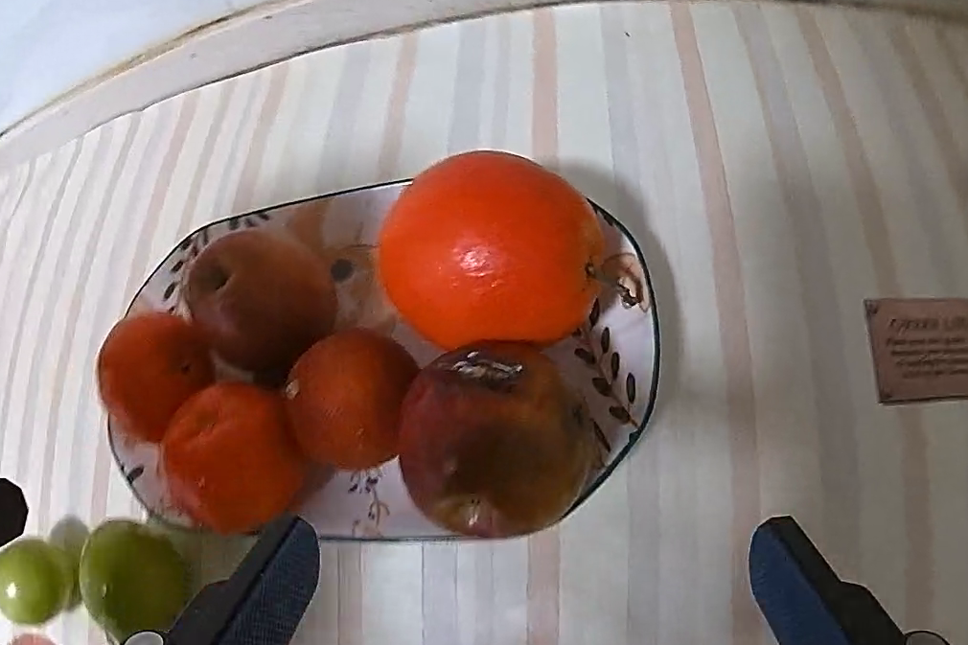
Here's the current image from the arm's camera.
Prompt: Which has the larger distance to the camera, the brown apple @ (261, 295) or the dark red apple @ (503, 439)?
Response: My answer is the brown apple.

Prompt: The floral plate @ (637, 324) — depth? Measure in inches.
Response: The depth is 9.0in.

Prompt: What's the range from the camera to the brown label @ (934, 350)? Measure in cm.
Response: Roughly 22.8cm.

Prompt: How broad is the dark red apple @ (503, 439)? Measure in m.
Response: I'd estimate 0.064m.

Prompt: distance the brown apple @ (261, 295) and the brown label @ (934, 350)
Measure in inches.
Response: 11.6in

